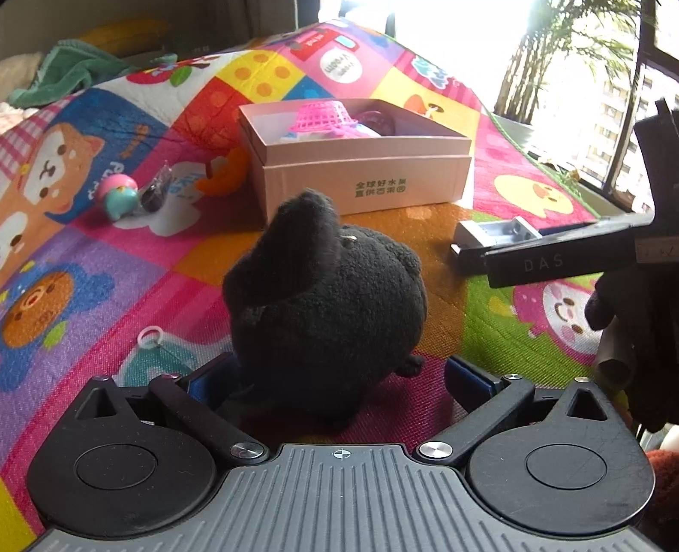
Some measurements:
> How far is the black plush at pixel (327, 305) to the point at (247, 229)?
16.7 cm
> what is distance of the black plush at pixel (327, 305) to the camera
10.9 cm
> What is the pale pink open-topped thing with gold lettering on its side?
It's a cardboard box.
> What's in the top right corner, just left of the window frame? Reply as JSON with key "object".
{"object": "green leafy plant"}
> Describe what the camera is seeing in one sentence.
A robot gripper is positioned around a dark plush toy on a colorful cartoon-patterned mat, with an open pink box and small toys behind it and another dark device on the right.
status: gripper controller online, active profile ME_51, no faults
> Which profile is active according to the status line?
The active profile is ME_51.
